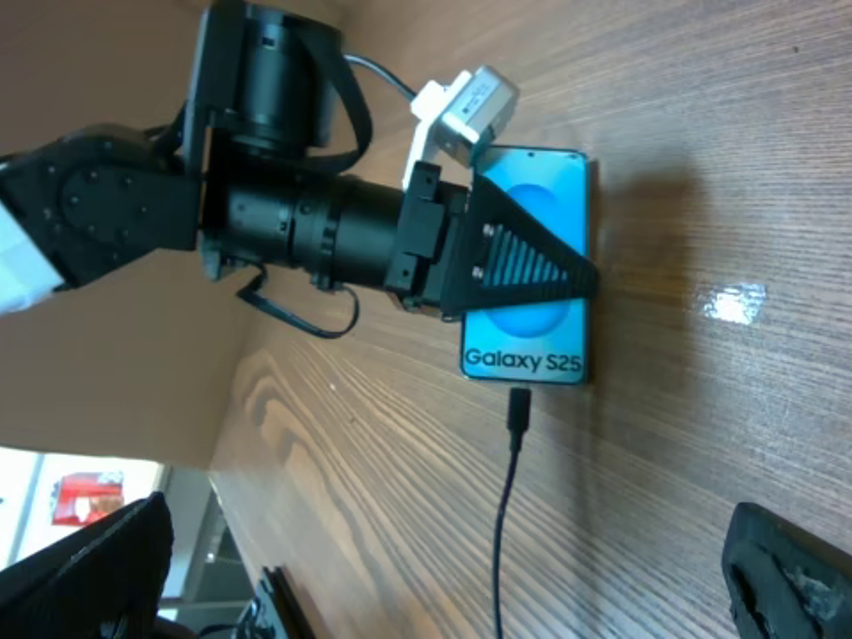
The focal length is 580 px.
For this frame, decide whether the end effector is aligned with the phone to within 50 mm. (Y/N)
N.
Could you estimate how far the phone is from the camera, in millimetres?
I'd estimate 300 mm.
